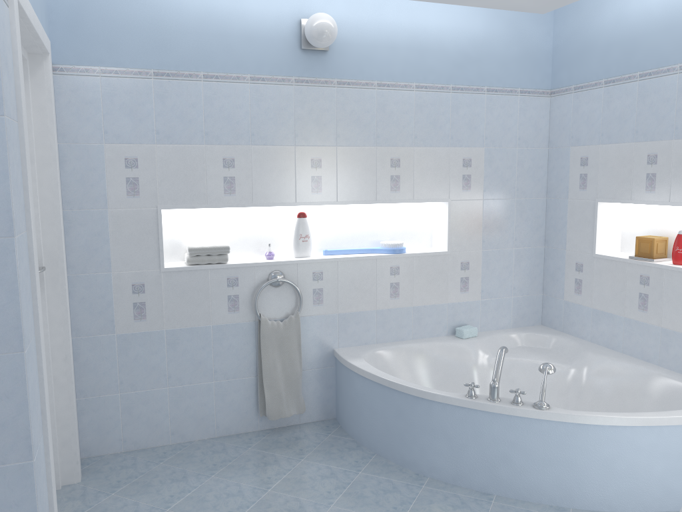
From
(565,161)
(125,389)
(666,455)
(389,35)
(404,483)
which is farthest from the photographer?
(565,161)

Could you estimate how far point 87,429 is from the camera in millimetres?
3169

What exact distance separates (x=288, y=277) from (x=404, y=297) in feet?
2.54

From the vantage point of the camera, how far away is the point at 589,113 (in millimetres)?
3612

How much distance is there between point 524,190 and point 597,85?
0.77 meters

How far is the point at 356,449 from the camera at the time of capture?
326cm

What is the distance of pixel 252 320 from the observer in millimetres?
3411

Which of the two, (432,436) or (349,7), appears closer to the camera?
(432,436)

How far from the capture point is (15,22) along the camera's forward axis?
1775mm

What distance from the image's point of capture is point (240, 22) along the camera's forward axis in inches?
125

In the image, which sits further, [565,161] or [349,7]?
[565,161]

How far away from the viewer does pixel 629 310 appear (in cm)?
341

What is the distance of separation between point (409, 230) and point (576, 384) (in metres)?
1.38

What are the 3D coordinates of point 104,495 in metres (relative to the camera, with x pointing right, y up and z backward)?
(-1.13, -1.14, -2.81)

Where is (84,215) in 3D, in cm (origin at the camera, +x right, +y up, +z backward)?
(-132, 21, -303)

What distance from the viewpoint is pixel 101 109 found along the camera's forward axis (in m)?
3.00

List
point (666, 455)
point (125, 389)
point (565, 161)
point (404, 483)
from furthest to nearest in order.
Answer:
point (565, 161) → point (125, 389) → point (404, 483) → point (666, 455)

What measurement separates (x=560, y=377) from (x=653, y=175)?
1.27 m

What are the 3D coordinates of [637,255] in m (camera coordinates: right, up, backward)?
(1.69, 0.00, -3.37)

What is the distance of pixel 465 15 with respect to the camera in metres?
3.64

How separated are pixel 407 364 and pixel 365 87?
1.70 meters

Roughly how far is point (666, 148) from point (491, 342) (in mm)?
1528

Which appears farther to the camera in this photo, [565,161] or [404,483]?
[565,161]
